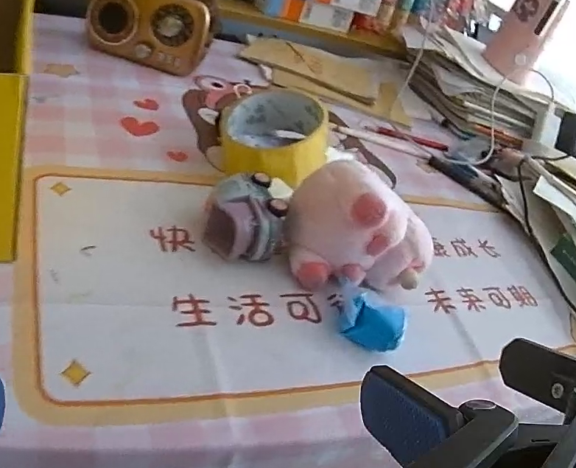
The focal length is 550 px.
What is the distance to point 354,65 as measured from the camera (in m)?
0.78

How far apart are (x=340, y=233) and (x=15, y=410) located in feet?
0.70

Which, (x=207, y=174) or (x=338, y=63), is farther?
(x=338, y=63)

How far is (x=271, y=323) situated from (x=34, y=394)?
14.6cm

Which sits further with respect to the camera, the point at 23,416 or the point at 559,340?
the point at 559,340

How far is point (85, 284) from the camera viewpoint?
0.30 meters

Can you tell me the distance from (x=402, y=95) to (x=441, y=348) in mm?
482

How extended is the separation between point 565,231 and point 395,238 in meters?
0.30

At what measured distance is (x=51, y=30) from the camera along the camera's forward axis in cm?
57.2

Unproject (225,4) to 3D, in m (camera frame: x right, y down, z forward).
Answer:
(-0.082, -0.334, 0.749)

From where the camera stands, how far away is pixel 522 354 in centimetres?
18.9

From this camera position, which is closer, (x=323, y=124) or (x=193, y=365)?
(x=193, y=365)

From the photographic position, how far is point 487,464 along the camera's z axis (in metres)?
0.08

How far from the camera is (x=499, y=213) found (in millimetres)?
581

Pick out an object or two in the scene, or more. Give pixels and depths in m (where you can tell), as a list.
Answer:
- brown retro radio (148,27): 0.537 m
- pink plush paw (360,232): 0.339 m
- crumpled blue wad (371,324): 0.331 m
- small purple-grey toy car (242,221): 0.341 m
- yellow tape roll (275,133)

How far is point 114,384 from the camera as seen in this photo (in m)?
0.25

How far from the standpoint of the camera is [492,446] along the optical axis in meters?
0.08

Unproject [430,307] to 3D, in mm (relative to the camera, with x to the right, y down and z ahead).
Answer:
(107, 54, 399)
